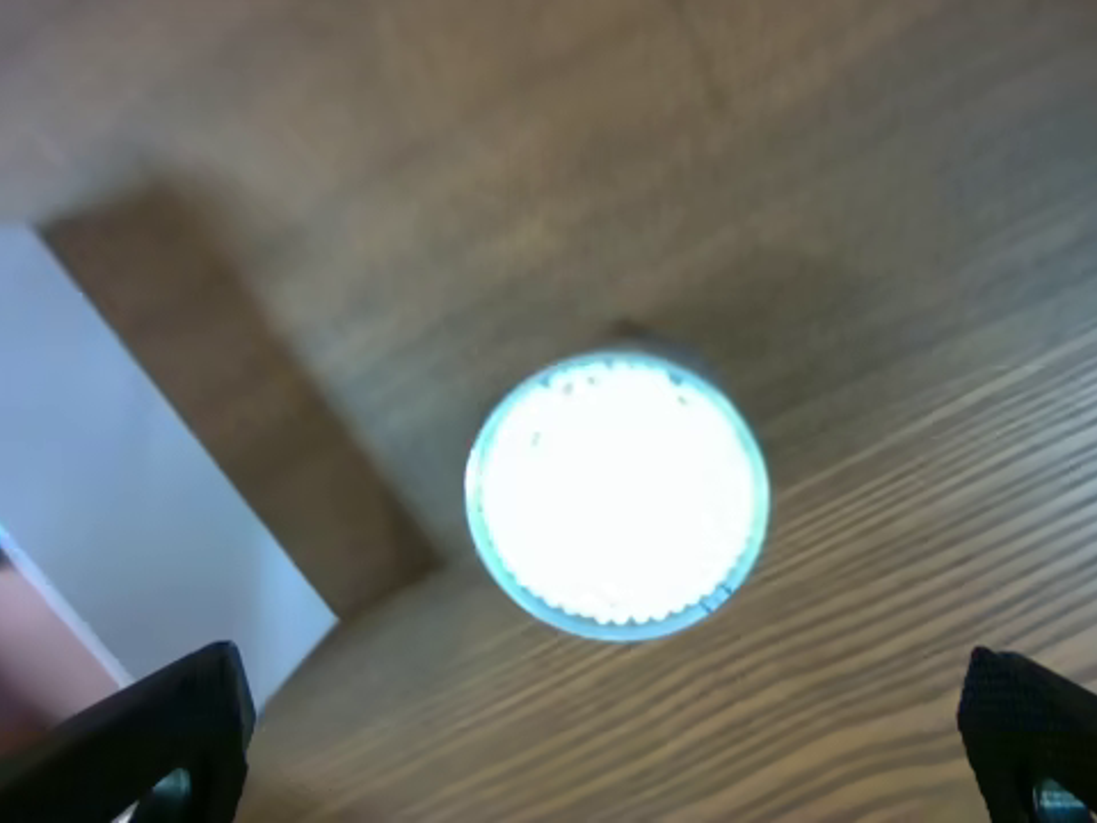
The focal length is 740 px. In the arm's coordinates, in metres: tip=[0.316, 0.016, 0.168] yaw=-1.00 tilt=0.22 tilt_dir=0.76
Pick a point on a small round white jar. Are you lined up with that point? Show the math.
Small round white jar: pixel (618, 492)
Going straight down, the gripper lands at: (641, 461)
Gap right in the picture ≈ -0.006 m
Gap up in the picture ≈ -0.008 m
Picture right, in the arm's axes = (cos(yaw), sin(yaw)) = (cos(-1.00), sin(-1.00)) = (0.540, -0.841)
Picture up, in the arm's axes = (-sin(yaw), cos(yaw)) = (0.841, 0.540)
Move = gap right × picture right + gap up × picture up = -0.006 × (0.540, -0.841) + (-0.008) × (0.841, 0.540) = (-0.010, 0.001) m
New position = tip + move = (0.316, 0.016) + (-0.010, 0.001) = (0.306, 0.017) m
Distance to move = √((-0.010)² + 0.001²) = 0.010 m
Lined up (within 0.02 m)? 0.010 < 0.02, so yes
